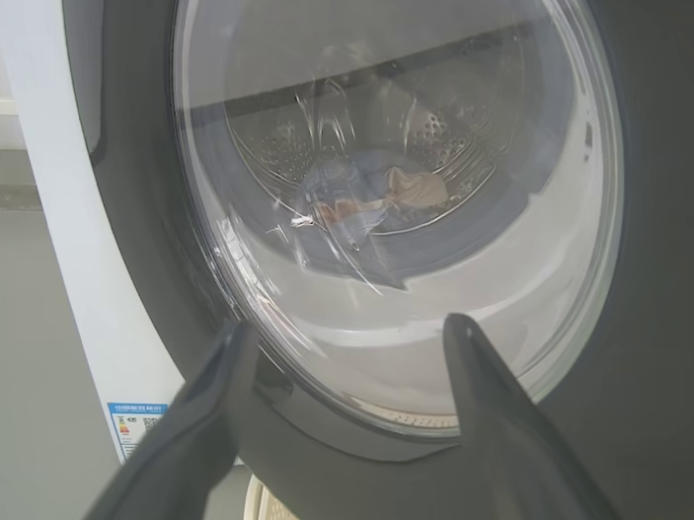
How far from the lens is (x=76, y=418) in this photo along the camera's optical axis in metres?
0.700

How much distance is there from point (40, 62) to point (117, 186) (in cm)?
11.0

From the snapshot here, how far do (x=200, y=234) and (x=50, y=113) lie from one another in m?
0.154

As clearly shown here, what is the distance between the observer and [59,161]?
424mm

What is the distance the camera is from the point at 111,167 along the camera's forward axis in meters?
0.399

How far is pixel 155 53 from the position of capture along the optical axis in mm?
370

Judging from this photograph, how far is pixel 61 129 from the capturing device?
40.9 cm

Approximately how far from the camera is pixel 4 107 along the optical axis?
1167 mm

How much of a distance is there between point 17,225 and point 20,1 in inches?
38.00

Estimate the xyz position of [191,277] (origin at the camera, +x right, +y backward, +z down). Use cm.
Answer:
(-13.9, -43.8, 1.7)

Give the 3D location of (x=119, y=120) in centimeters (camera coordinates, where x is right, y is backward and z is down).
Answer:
(-17.6, -38.2, -10.8)

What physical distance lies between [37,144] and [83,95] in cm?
8.0

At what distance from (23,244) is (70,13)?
0.923 m

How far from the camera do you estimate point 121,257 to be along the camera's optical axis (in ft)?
1.536

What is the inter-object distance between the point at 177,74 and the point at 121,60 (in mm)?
40

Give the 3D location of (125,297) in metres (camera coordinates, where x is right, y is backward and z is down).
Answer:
(-0.222, -0.491, 0.039)

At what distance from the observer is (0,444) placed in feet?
2.142

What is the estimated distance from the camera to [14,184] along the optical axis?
1.163m
